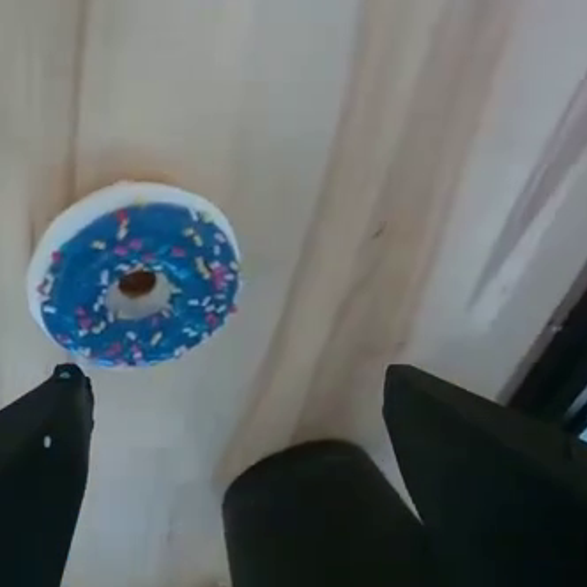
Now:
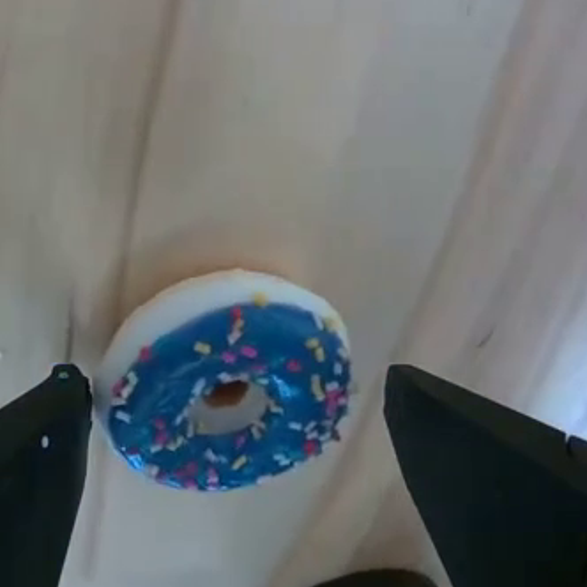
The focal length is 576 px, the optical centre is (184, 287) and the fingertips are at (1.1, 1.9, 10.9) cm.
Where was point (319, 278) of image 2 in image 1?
[226, 183]
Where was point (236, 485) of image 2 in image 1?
[159, 358]
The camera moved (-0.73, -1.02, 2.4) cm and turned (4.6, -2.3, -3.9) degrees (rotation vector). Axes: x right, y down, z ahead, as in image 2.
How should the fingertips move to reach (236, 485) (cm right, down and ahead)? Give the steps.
In image 1: (159, 358)
Lens distortion: small
With the camera's turn undone = (159, 358) rotated by (-4.6, 2.3, 3.9) degrees = (176, 404)
Parallax in y = 404 - 485 = -81 px
Pixels from centre = 404 - 287 = 117 px
Depth = (focal length · move down - pixels from centre · move ahead) / parallax = (576 · (-1.02) - 117 · 2.4) / (-81) = (-587.52 - 280.8) / (-81) = -868.32 / (-81) = 10.7 cm
Right of the camera = (x - centre x) · depth / focal length = (236 - 184) · 10.7 / 576 = 1.0 cm
Down from the camera = (y - centre y) · depth / focal length = (485 - 287) · 10.7 / 576 = 3.7 cm
Offset = (right, down, depth) - fingertips = (1.0, 3.7, 10.7) - (1.1, 1.9, 10.9) = (-0.1, 1.8, -0.2) cm
Between the fingers? maybe
